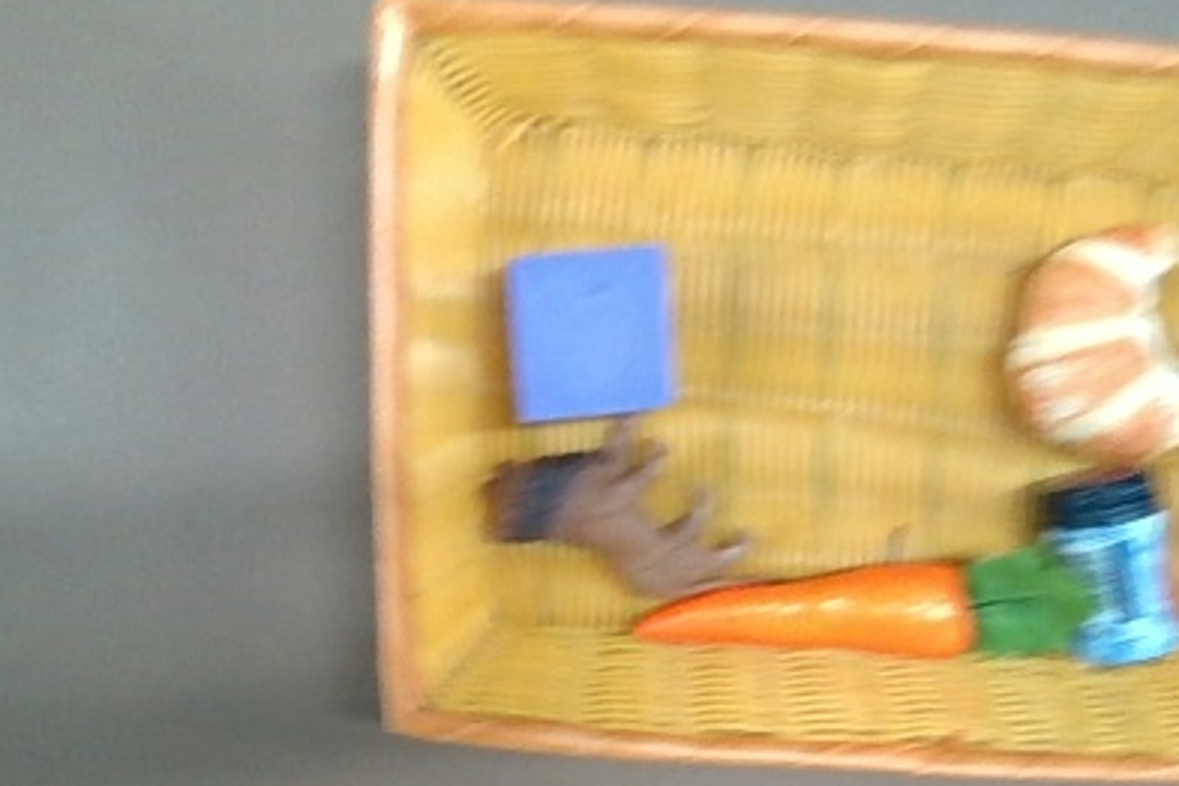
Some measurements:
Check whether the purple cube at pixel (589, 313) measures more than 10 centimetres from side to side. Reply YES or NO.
NO
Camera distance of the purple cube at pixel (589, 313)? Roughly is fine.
44 centimetres
